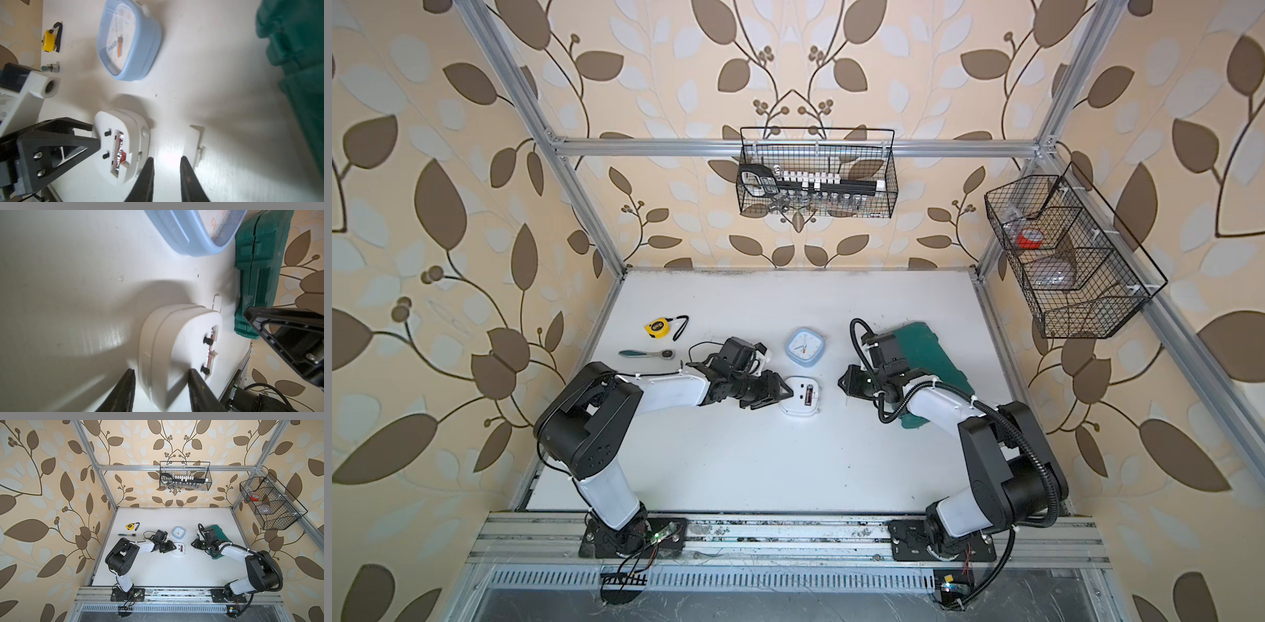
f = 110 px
The depth gap between the spot at (82, 394) and the farther white battery cover located at (217, 302) is 5 inches.
How much farther the spot at (292, 282) is than the spot at (143, 235) from the camera: 14 inches.
The z-distance from the camera to the spot at (67, 337) is 3 inches.
As the crow flies, the spot at (143, 235) to the white battery cover located at (217, 302) is 6 inches.
